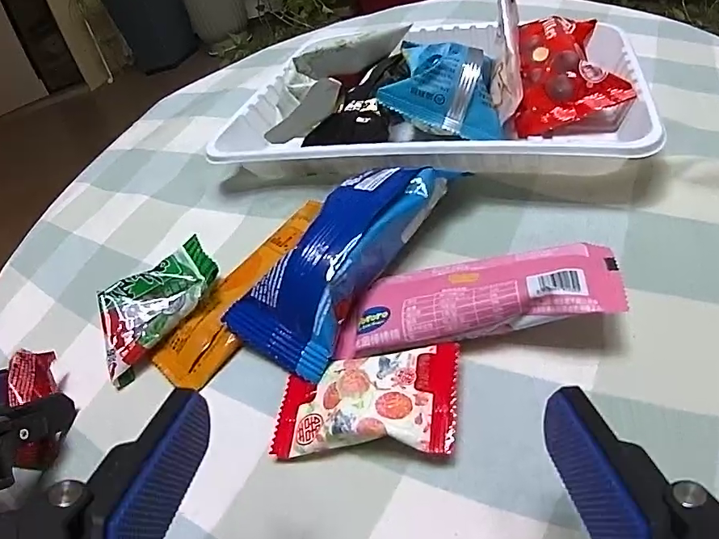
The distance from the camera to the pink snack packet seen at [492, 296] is 19 centimeters.
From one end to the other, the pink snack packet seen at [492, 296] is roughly 12 centimeters.
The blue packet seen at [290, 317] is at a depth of 21 centimeters.
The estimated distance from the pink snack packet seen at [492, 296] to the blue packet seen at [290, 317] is 9 centimeters.
